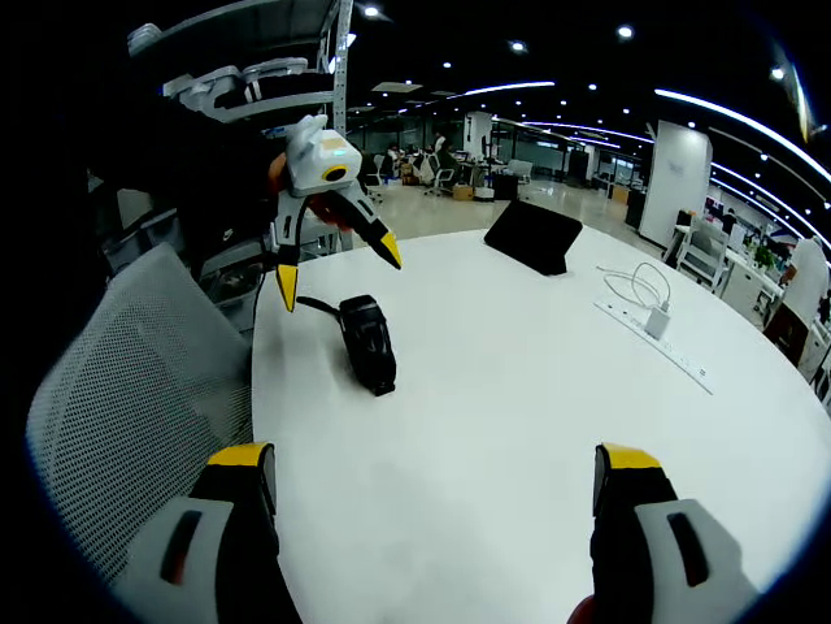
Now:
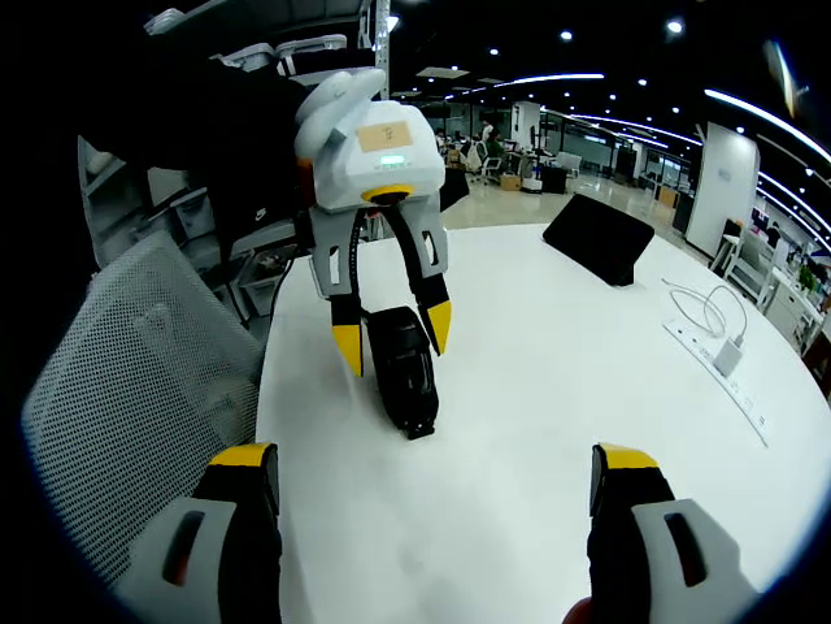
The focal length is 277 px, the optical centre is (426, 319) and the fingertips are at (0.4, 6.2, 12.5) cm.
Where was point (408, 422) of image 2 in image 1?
[374, 381]
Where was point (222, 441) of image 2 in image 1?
[219, 441]
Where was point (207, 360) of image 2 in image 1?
[207, 362]
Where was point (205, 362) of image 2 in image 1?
[206, 363]
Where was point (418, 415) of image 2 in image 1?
[381, 374]
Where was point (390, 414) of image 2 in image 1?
[359, 378]
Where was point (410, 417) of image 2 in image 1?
[375, 377]
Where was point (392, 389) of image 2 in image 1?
[360, 357]
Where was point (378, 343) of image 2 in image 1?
[348, 322]
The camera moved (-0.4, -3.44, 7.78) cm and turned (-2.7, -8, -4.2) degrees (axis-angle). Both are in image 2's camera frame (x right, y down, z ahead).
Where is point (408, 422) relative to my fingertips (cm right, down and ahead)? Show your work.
Match in image 1: (374, 381)
Lens distortion: small
With the camera's turn undone = (374, 381) rotated by (2.7, 8, 4.2) degrees = (410, 364)
Shift in y = 364 - 422 = -58 px
Pixels from centre = 364 - 319 = 45 px
Depth = (focal length · move down - pixels from centre · move ahead) / shift = (277 · (-3.44) - 45 · 7.78) / (-58) = (-952.88 - 350.1) / (-58) = -1302.98 / (-58) = 22.5 cm
Right of the camera ≈ -1.5 cm
Down from the camera ≈ 8.8 cm
Offset = (right, down, depth) - fingertips = (-1.5, 8.8, 22.5) - (0.4, 6.2, 12.5) = (-1.9, 2.6, 10.0) cm
Is that point where the fingertips would close? no
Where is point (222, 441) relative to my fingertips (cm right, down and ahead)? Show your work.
Match in image 1: (219, 441)
Lens distortion: too large to triangulate
Depth by eye ≈ 19.4 cm
Right of the camera ≈ -19.8 cm
Down from the camera ≈ 11.8 cm
Offset = (right, down, depth) - fingertips = (-19.8, 11.8, 19.4) - (0.4, 6.2, 12.5) = (-20.2, 5.6, 6.9) cm
Is that point where the fingertips would close? no
